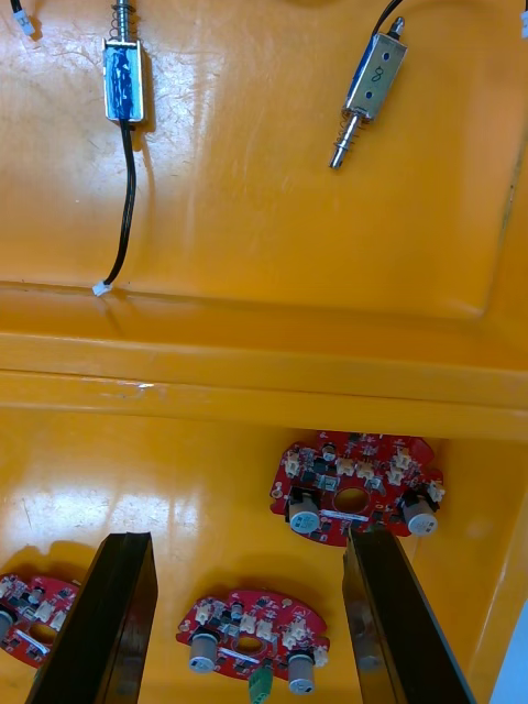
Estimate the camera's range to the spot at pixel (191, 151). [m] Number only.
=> 0.197
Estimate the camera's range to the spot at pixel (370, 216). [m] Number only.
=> 0.207
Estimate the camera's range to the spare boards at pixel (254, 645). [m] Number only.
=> 0.272
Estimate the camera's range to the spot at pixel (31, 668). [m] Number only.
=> 0.285
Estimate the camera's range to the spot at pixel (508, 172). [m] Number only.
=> 0.203
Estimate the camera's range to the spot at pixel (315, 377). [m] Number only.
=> 0.161
